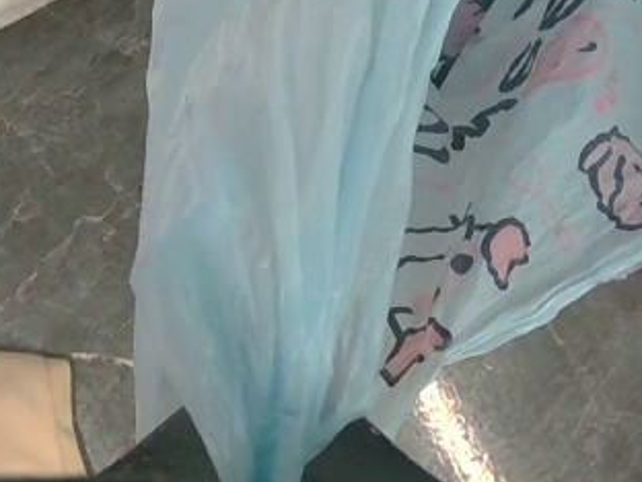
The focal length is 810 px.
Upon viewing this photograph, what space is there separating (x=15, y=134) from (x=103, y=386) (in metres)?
0.11

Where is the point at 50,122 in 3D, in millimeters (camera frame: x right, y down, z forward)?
(-115, -50, 335)

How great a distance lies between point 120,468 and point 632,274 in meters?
0.35

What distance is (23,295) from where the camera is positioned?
0.33 metres

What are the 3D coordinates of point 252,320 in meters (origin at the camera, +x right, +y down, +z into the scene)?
(-0.009, 0.010, 0.101)

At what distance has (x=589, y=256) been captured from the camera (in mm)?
269

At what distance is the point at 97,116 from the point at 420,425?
0.20 metres

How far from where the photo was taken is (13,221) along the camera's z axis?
0.33 m

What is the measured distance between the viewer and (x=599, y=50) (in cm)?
28.7

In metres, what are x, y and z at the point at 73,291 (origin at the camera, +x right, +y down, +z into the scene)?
(-0.104, 0.021, 0.334)

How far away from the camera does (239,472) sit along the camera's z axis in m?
0.08

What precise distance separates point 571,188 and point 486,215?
35 mm

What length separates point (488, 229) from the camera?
25.6cm

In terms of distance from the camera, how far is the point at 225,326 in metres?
0.10

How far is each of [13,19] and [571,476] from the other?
0.32 metres

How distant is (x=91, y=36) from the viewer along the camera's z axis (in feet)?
1.12

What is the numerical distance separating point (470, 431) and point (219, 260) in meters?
0.29

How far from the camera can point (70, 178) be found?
336 millimetres

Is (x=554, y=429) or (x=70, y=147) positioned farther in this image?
(x=554, y=429)
